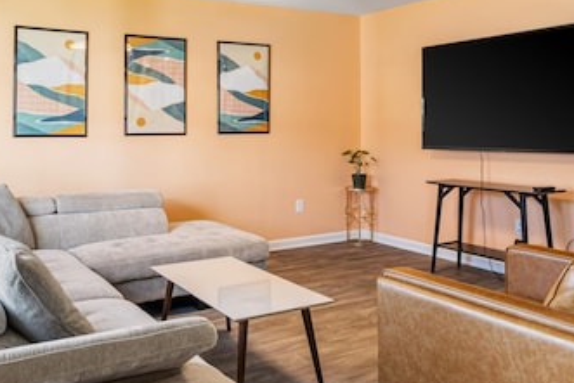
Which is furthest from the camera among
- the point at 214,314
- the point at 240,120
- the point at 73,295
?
the point at 240,120

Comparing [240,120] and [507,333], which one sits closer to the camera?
[507,333]

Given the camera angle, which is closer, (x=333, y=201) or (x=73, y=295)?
(x=73, y=295)

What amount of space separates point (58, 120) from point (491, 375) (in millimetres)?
3608

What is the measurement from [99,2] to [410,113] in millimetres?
3077

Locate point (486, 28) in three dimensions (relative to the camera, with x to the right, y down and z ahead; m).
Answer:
(1.67, -1.39, 4.81)

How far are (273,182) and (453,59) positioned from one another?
2.00m

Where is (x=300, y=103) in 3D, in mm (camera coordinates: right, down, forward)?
(130, -907, 5649)

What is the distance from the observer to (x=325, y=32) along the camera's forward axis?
225 inches

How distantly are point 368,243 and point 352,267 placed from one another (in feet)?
3.30

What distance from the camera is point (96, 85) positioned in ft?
14.5

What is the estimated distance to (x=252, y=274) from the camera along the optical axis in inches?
124

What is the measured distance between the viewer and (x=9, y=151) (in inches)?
161

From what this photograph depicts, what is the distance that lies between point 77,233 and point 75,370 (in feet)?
8.46

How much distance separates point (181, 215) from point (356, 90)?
93.2 inches

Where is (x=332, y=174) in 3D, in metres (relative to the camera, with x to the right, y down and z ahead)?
(0.46, -0.19, 5.94)

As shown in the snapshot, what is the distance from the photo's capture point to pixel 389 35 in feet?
18.6

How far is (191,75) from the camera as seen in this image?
193 inches

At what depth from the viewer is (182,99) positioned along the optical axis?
4.89 meters

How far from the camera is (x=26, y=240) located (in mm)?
3584

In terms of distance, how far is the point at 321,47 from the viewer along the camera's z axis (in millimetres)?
5710

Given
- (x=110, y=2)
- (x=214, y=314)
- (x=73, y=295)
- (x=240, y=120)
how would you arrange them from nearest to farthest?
1. (x=73, y=295)
2. (x=214, y=314)
3. (x=110, y=2)
4. (x=240, y=120)

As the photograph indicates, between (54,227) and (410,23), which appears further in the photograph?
(410,23)
